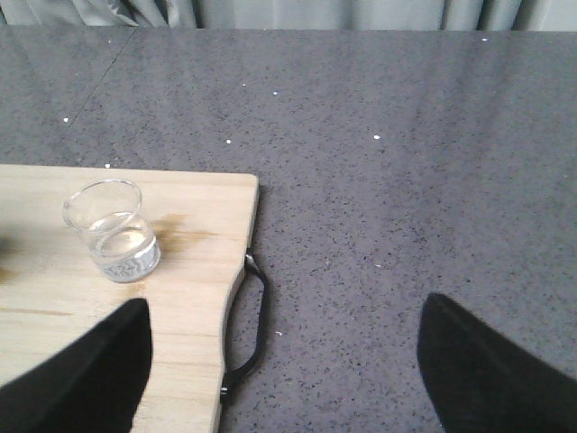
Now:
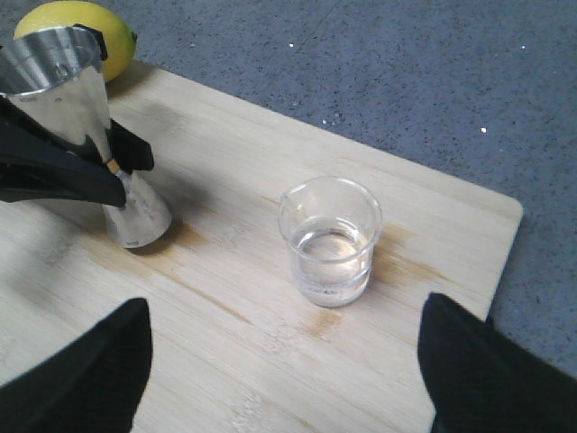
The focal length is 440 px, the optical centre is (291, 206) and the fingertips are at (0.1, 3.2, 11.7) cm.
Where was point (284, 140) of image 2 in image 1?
[72, 183]
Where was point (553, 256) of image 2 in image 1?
[287, 203]
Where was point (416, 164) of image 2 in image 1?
[180, 171]
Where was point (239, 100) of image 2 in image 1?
[24, 166]
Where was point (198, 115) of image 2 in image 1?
out of view
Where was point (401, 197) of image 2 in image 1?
[174, 194]
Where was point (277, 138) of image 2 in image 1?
[65, 184]
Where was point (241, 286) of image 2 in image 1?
[58, 293]
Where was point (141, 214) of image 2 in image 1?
out of view
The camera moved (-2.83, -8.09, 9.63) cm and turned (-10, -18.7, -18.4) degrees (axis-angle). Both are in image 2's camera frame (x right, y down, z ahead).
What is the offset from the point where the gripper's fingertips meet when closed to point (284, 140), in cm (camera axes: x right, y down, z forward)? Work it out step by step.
Same point in image 1: (72, 183)
Lens distortion: small
Without the rotation = (72, 183) rotated by (10, 18.7, 18.4) degrees = (253, 68)
Disparity in y = 68 − 140 = -72 px
Pixels from centre = 68 − 206 = -138 px
Depth = (focal length × move down − pixels from centre × move ahead) ÷ disparity = (440 × (-8.09) − (-138) × 9.63) ÷ (-72) = (-3559.6 − (-1328.94)) ÷ (-72) = -2230.66 ÷ (-72) = 31.0 cm
Right of the camera = (x − centre x) × depth ÷ focal length = (284 − 291) × 31.0 ÷ 440 = -0.5 cm
Down from the camera = (y − centre y) × depth ÷ focal length = (140 − 206) × 31.0 ÷ 440 = -4.7 cm
Offset = (right, down, depth) − fingertips = (-0.5, -4.7, 31.0) − (0.1, 3.2, 11.7) = (-0.6, -7.9, 19.3) cm
Between the fingers? no
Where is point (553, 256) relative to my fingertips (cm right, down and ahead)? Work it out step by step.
Same point in image 1: (287, 203)
Lens distortion: small
Without the rotation = (287, 203) rotated by (10, 18.7, 18.4) degrees = (449, 147)
Disparity in y = 147 − 256 = -109 px
Pixels from centre = 147 − 206 = -59 px
Depth = (focal length × move down − pixels from centre × move ahead) ÷ disparity = (440 × (-8.09) − (-59) × 9.63) ÷ (-109) = (-3559.6 − (-568.17)) ÷ (-109) = -2991.43 ÷ (-109) = 27.4 cm
Right of the camera ≈ 16.1 cm
Down from the camera ≈ 3.1 cm
Offset = (right, down, depth) − fingertips = (16.1, 3.1, 27.4) − (0.1, 3.2, 11.7) = (16.0, -0.1, 15.7) cm
Between the fingers? no
